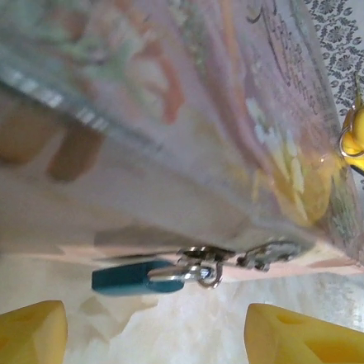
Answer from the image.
Can you tell me the distance from the gripper's fingers to the blue-teal padlock at x=132, y=277?
Answer: about 0.6 inches
